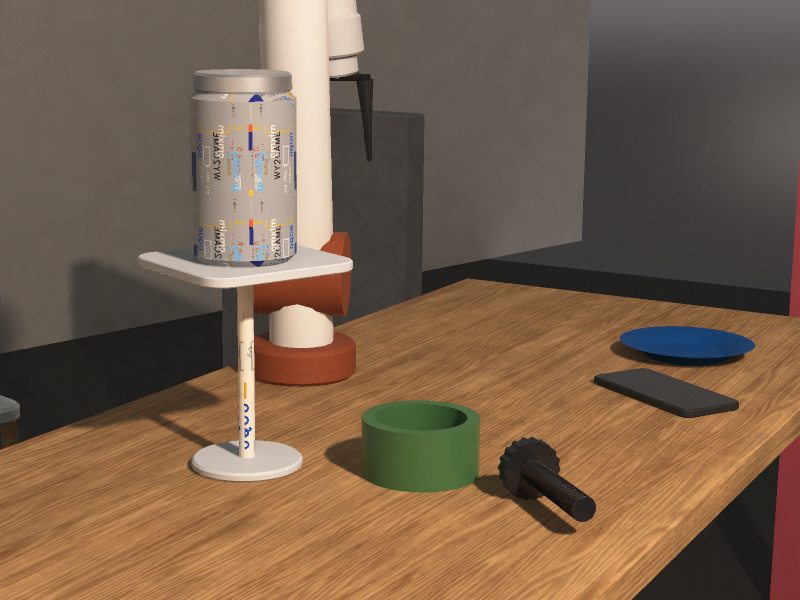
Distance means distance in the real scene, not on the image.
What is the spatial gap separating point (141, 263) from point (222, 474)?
182 millimetres

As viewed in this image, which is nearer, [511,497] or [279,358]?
[511,497]

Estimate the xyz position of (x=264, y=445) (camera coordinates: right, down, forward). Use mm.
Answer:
(-116, 124, 1272)

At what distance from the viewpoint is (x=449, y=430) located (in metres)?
1.18

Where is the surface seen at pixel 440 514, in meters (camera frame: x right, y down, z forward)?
(0.031, 0.163, 1.135)

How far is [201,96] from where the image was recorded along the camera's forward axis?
45.17 inches

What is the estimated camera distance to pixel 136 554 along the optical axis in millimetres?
1049

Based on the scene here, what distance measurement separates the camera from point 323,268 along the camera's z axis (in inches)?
46.32

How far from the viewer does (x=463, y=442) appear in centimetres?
118.8

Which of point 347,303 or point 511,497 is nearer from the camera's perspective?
point 511,497

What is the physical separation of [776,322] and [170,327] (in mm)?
3635

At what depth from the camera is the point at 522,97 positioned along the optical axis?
6.58 metres

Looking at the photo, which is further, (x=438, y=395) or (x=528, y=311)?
(x=528, y=311)

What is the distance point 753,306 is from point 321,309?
440.6 centimetres

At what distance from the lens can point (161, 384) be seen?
447.5 cm

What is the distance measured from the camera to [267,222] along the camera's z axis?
115.8cm

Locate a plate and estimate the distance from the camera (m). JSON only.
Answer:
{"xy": [687, 344], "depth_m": 1.663}

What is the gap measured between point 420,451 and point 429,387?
315mm
